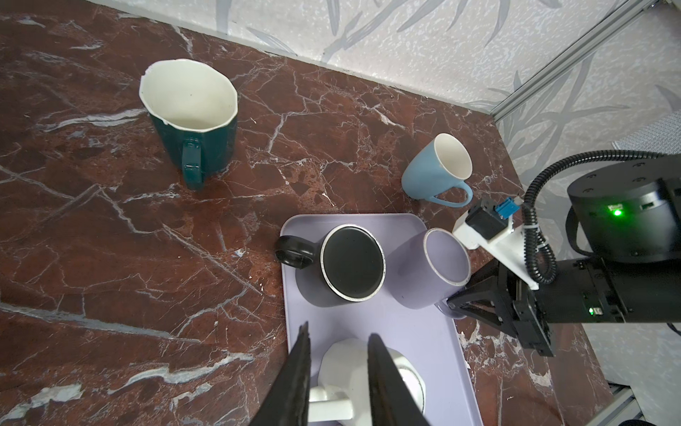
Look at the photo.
Operator: How far should the jaws open to grab the pale blue mug, in millimetres? A rough figure will do. Leave out the unit.
Robot: 99
Operator: Range to the pale blue mug, in millimetres? A rough figure will do. Leave out the unit.
Robot: 387
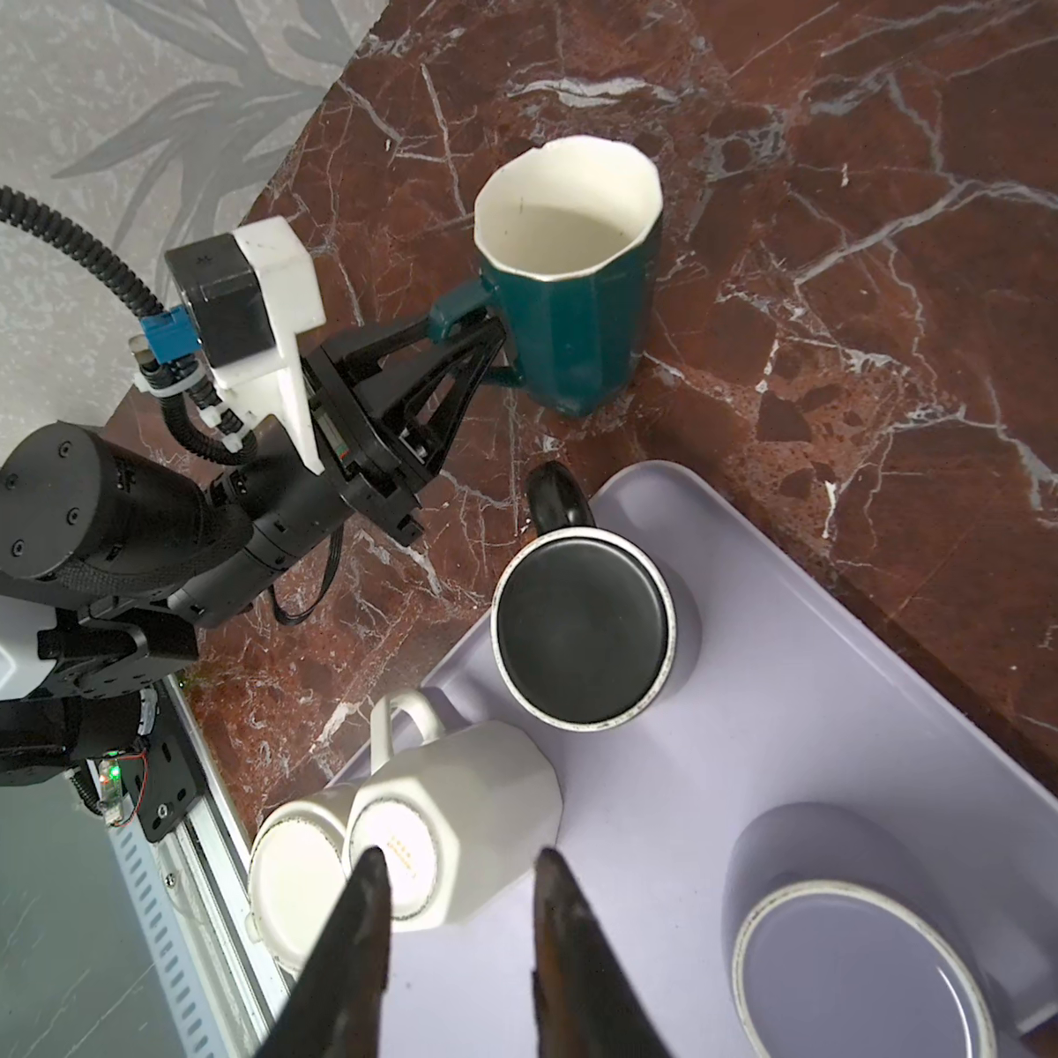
Operator: How far should the jaws open to grab the teal mug, in millimetres? A rough figure will do. Leave out the unit.
Robot: 78
Operator: Range to the teal mug, in millimetres? A rough figure will do. Leave out the unit.
Robot: 260
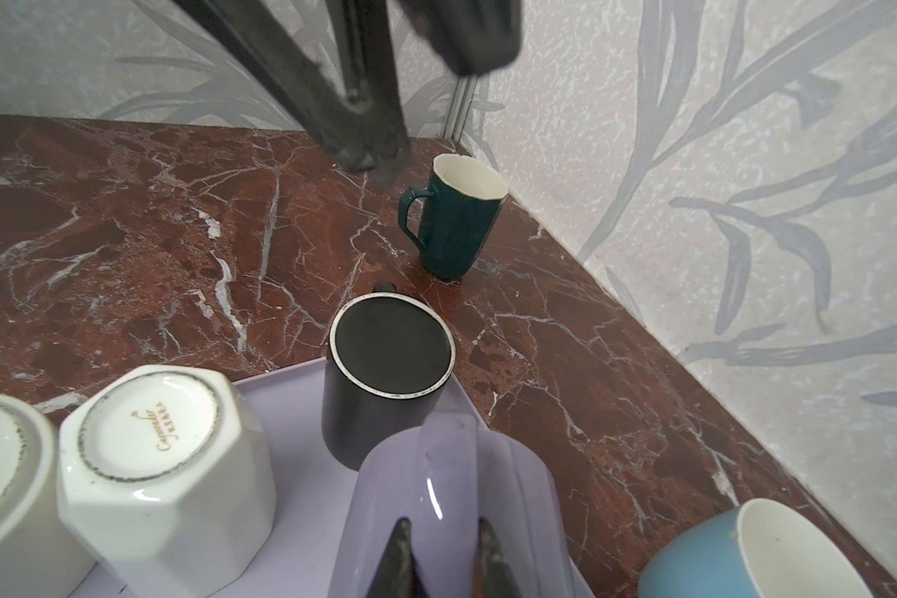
Operator: How far should the jaws open to grab the dark green mug near 460,224, in millimetres? A rough figure will do. Leave out the unit.
Robot: 96
Operator: Range to the black mug near 390,359, in millimetres? A rough figure will do. Leave out the unit.
Robot: 221
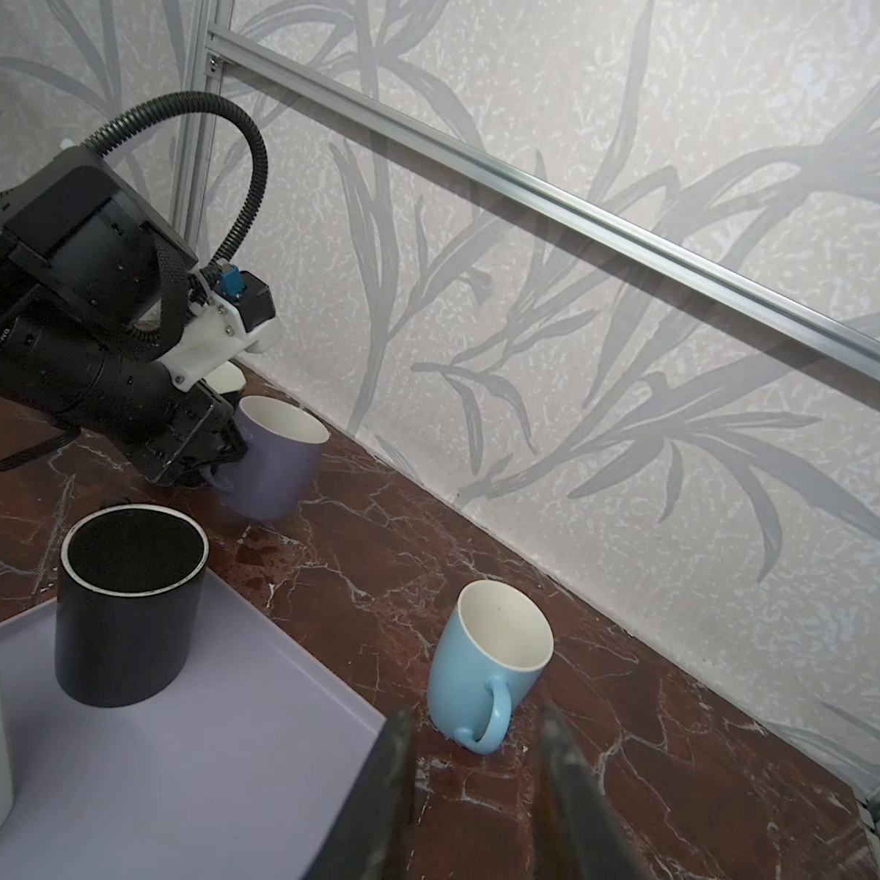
Operator: How far should the jaws open to grab the blue mug, in millimetres? A rough figure will do. Leave out the unit.
Robot: 75
Operator: Range to the blue mug, in millimetres? A rough figure will do. Leave out the unit.
Robot: 355
